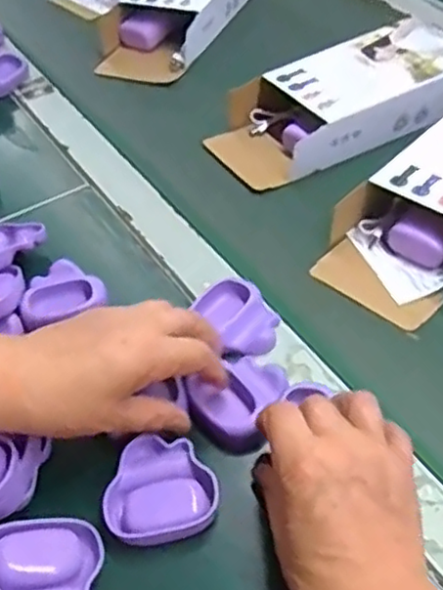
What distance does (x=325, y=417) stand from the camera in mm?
349

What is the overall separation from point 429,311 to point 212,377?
0.174 meters

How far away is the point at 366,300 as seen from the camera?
19.14 inches

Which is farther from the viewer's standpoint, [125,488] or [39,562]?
[125,488]

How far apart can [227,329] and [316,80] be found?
0.873 feet

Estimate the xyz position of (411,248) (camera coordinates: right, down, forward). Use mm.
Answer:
(141, -34, 504)

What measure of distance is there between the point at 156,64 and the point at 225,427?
45.5 cm

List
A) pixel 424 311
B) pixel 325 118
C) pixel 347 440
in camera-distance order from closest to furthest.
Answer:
pixel 347 440 → pixel 424 311 → pixel 325 118

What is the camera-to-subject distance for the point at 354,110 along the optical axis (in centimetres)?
56.8

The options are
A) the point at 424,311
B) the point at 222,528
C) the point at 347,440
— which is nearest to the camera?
the point at 347,440

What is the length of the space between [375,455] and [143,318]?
14.6cm

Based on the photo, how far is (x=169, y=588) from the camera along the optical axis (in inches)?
14.07

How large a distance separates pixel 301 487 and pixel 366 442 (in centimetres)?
4.4

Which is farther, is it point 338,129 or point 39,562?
point 338,129

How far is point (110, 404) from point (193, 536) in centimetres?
8.8

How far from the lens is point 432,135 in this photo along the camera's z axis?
53.3 cm

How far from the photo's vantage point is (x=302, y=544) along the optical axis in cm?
31.2

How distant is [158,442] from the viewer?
1.319ft

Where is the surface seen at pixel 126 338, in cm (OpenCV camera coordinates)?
(-5.1, 2.4, 36.3)

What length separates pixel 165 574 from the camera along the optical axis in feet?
1.182

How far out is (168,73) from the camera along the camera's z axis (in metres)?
0.709

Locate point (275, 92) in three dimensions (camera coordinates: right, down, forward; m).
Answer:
(0.049, -0.183, 0.619)

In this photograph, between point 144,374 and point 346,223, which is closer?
point 144,374
